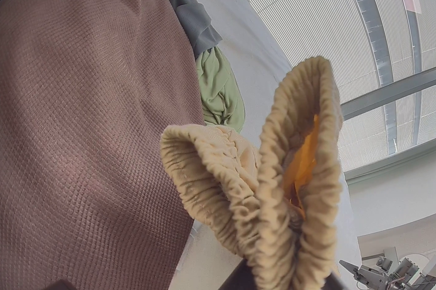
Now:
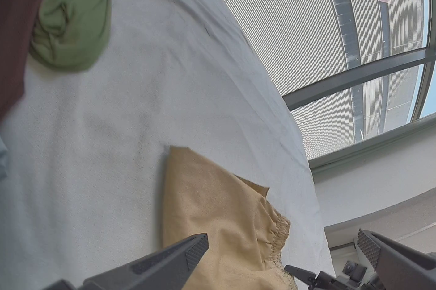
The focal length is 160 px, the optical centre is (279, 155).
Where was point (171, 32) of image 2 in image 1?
[261, 90]
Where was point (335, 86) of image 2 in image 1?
[369, 104]
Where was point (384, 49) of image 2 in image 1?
[414, 66]
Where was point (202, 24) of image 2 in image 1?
[271, 72]
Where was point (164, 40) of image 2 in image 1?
[261, 99]
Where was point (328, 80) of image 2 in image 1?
[363, 98]
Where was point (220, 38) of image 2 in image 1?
[281, 79]
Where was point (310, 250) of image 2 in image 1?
[349, 252]
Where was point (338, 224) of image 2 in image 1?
[371, 234]
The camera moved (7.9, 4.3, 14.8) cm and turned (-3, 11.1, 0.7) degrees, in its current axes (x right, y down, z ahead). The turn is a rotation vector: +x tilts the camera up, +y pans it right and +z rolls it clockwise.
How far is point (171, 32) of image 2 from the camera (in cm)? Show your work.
Same point in image 1: (261, 90)
Lens distortion: too large to triangulate
Depth: about 21.3 cm
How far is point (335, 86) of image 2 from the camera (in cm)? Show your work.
Same point in image 1: (369, 104)
Lens distortion: too large to triangulate
Depth: about 128.8 cm
